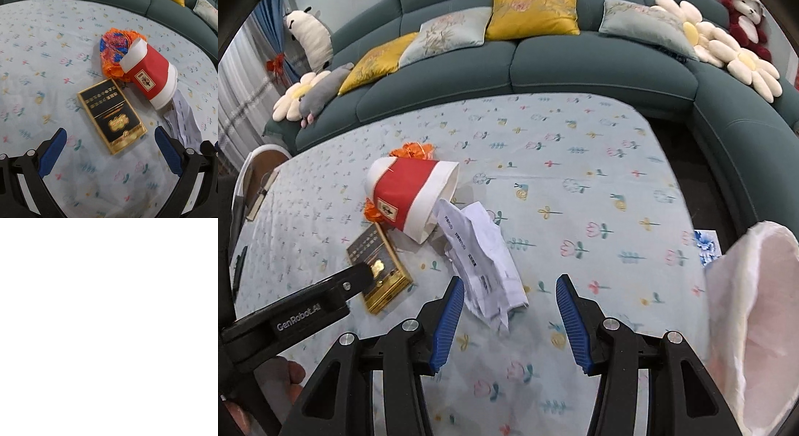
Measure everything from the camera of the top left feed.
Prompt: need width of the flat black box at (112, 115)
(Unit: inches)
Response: 2.1 inches

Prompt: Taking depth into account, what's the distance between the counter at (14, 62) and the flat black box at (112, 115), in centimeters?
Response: 20.3 centimeters

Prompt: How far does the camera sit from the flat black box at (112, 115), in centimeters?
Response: 14.5 centimeters

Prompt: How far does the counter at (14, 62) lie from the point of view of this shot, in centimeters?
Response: 16.1 centimeters

